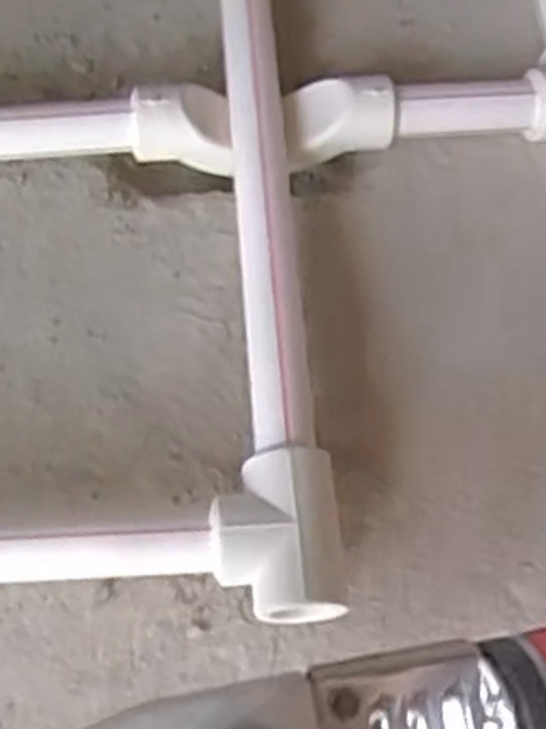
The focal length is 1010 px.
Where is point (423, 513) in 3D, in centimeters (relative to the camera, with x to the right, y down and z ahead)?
(6.5, 6.5, 45.2)

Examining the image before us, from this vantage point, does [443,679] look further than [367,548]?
No

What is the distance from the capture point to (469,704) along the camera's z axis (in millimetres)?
283

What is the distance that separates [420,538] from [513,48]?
10.73 inches

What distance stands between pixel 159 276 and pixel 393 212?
0.395ft

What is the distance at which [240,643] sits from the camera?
420 millimetres

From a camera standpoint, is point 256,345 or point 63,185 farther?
point 63,185

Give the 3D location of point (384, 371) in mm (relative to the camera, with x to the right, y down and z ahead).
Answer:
(51, 3, 473)

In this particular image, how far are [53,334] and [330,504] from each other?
0.157m

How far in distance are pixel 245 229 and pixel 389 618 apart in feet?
0.584

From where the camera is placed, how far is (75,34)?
530 millimetres

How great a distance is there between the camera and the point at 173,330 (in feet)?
1.548

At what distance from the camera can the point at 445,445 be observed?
0.465 metres

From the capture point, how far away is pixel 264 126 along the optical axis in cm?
46.6

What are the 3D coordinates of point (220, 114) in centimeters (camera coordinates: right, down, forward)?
(-2.6, -12.2, 48.5)

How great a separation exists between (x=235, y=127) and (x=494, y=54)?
0.533 feet

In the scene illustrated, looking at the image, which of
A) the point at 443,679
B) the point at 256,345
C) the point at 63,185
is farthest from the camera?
the point at 63,185

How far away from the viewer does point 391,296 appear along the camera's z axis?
0.486 m

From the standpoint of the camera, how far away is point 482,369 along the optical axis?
479 millimetres

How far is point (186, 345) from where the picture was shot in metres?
0.470

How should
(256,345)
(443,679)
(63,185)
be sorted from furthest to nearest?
(63,185)
(256,345)
(443,679)

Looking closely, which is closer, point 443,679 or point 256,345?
point 443,679

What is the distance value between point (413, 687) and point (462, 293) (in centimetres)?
24.8
